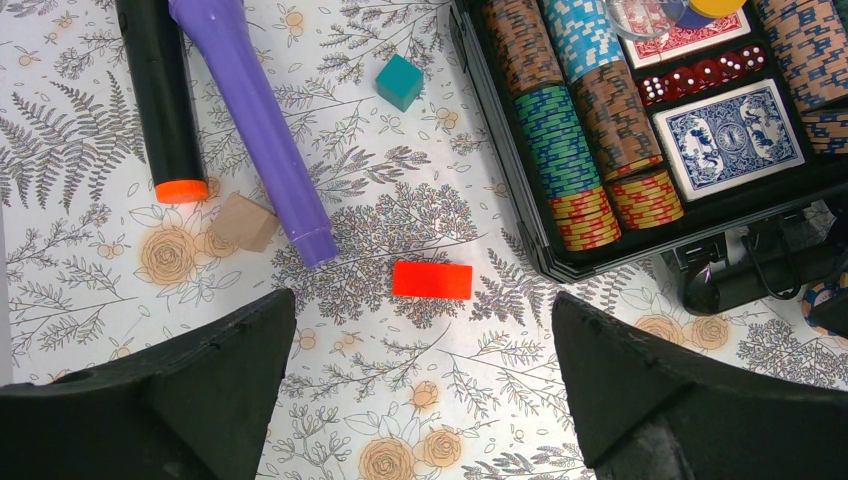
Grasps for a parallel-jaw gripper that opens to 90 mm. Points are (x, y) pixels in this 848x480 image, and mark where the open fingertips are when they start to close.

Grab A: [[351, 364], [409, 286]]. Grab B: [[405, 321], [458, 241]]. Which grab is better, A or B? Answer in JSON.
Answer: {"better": "B", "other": "finger_hits_object"}

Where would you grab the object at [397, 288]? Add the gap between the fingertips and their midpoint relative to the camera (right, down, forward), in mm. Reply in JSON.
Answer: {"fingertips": [[429, 311], [434, 248]], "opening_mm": 45, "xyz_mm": [4, 25, 310]}

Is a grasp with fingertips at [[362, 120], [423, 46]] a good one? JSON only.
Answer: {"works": true}

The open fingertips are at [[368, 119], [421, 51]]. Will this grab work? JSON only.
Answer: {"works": true}

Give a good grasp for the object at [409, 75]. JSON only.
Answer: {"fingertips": [[375, 70], [426, 107]]}

